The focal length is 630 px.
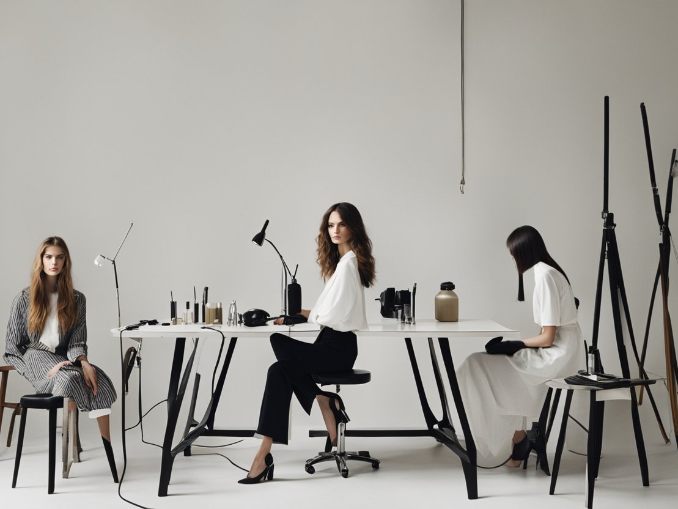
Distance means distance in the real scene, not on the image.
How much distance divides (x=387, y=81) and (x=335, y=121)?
0.46 m

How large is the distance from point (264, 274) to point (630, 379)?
8.13 feet

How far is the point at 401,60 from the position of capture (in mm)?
4447

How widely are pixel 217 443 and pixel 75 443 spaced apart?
0.89 metres

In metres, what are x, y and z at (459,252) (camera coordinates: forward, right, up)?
(4.39, 0.84, 0.01)

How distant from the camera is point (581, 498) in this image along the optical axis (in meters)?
2.96

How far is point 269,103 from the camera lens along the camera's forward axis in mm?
4483

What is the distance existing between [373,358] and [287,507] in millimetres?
1699

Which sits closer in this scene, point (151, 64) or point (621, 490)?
point (621, 490)

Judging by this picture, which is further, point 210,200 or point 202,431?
point 210,200

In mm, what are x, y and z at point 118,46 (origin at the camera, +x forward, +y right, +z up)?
(4536, -1580, 1490)

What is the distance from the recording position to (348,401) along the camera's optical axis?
14.6 ft

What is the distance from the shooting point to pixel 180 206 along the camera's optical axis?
4.48 m

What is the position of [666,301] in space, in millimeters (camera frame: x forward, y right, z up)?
(3800, 1975, -282)

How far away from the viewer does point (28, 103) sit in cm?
454

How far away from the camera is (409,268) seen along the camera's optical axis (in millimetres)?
4396

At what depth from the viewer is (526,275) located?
14.5 ft

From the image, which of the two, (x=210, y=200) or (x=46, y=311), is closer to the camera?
(x=46, y=311)

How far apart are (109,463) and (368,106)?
111 inches

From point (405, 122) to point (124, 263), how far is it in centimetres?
222

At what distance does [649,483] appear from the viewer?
3205 millimetres
